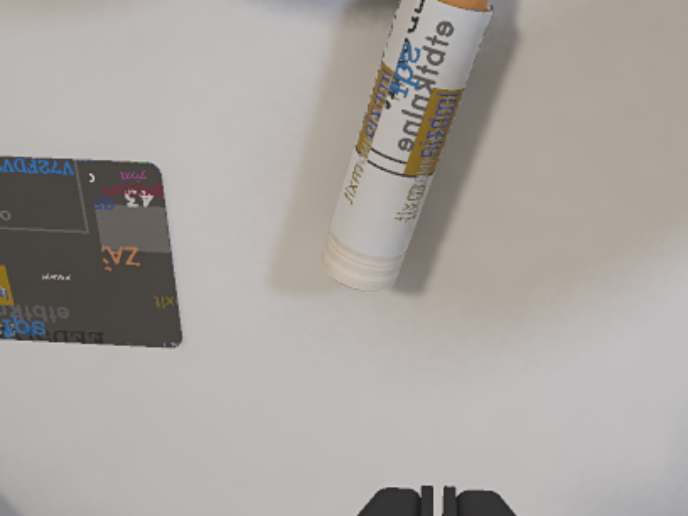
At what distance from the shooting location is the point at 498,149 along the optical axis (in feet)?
0.670

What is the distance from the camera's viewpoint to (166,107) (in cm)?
21.0

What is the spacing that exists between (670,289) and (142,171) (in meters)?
0.133

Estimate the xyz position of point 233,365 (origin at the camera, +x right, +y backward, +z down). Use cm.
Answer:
(-3.0, -24.5, 2.9)

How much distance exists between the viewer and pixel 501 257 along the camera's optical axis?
21.8cm

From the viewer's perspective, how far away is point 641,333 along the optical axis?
0.224 m

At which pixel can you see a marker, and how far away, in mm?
[419,85], 180 mm

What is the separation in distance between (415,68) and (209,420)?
0.126 metres

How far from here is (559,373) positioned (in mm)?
233

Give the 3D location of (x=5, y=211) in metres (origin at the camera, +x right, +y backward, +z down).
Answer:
(-0.084, -0.229, -0.012)

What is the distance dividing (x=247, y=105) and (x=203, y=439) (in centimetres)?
10.3

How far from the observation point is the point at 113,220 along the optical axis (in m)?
0.226

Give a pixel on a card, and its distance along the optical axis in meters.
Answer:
(22, 250), 0.234 meters

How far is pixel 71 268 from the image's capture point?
23.5 centimetres

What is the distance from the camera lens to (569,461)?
0.812 feet

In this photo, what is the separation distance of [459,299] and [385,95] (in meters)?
0.064
